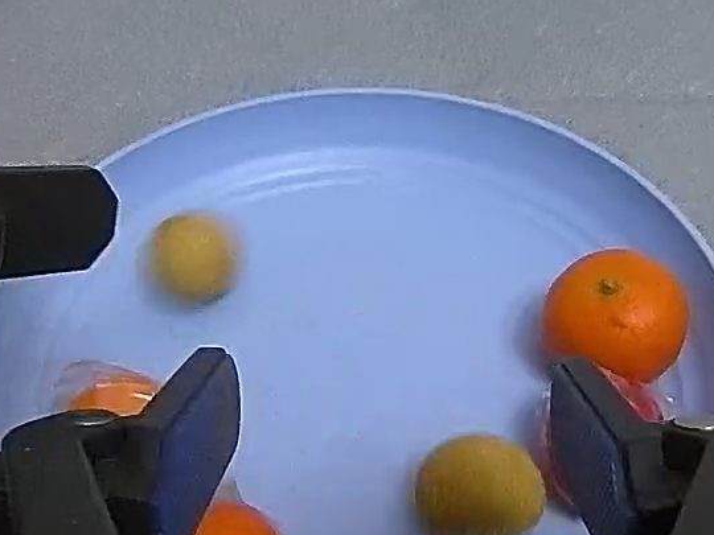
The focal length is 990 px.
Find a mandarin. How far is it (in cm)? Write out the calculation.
Location: (615, 312)
Opposite edges: (549, 291), (686, 331)
Span in the image = √((686 − 549)² + (331 − 291)²) = 143 px
True span ≈ 3.7 cm
Distance = focal length × true span / span in the image = 990 × 3.7 / 143 = 25.6 cm
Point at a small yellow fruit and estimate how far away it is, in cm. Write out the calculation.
Location: (192, 259)
Opposite edges: (194, 212), (194, 305)
Span in the image = 305 − 212 = 93 px
True span ≈ 2.6 cm
Distance = focal length × true span / span in the image = 990 × 2.6 / 93 = 27.7 cm
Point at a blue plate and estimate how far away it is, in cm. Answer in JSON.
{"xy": [394, 157], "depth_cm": 31.7}
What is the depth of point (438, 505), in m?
0.215
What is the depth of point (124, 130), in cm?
34.7
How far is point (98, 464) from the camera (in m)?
0.094
